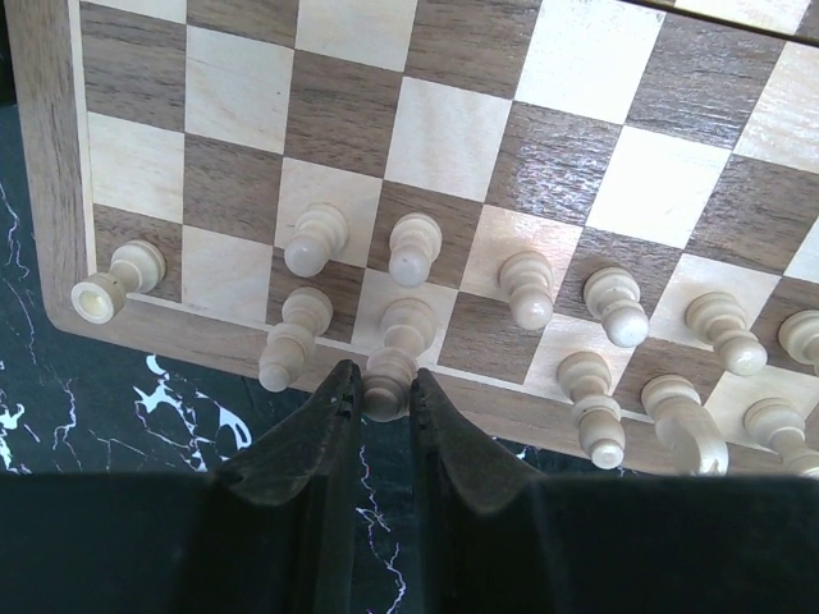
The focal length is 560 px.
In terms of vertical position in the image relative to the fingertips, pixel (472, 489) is further down.
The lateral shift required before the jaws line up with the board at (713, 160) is 0.090 m to the right.
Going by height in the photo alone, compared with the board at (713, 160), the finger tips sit lower.
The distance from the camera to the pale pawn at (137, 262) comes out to 0.178 m.
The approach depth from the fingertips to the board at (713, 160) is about 0.046 m.
